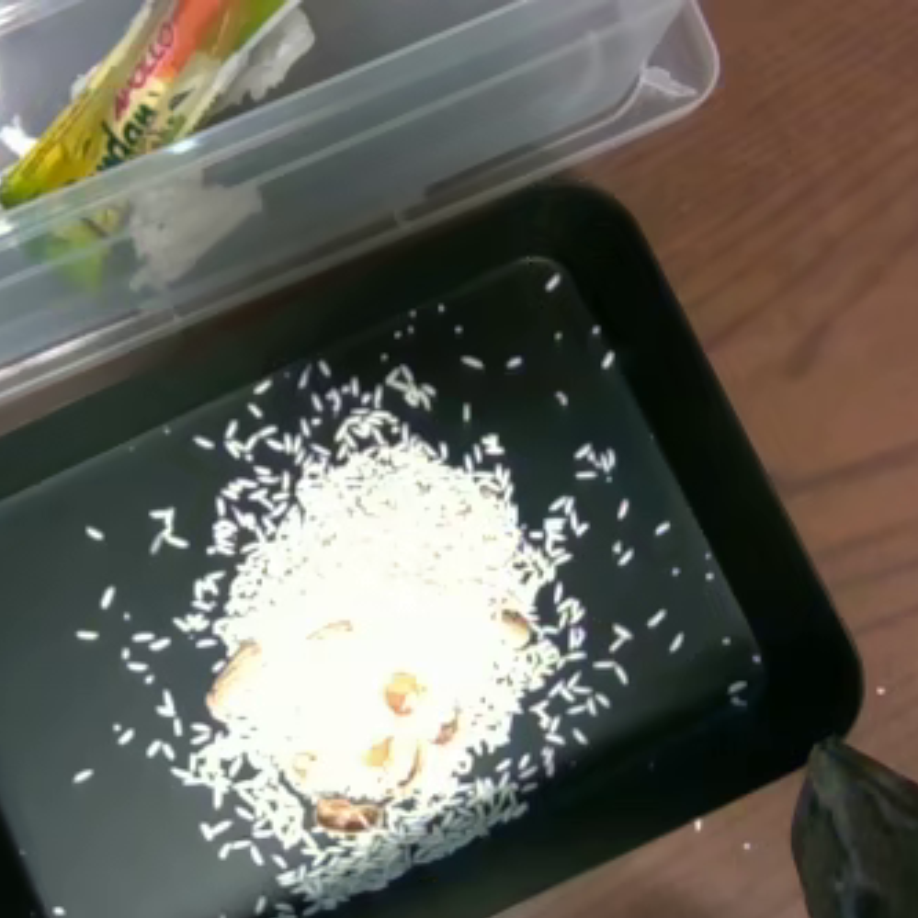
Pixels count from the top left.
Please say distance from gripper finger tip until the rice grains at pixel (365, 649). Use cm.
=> Close to 19.8 cm.
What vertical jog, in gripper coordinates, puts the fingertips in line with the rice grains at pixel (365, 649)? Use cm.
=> You'd move 9.6 cm down.
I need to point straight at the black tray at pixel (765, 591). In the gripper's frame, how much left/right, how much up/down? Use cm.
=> Move 13.2 cm to the right and 7.3 cm down.
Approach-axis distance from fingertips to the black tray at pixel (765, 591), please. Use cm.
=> Still 17.1 cm.
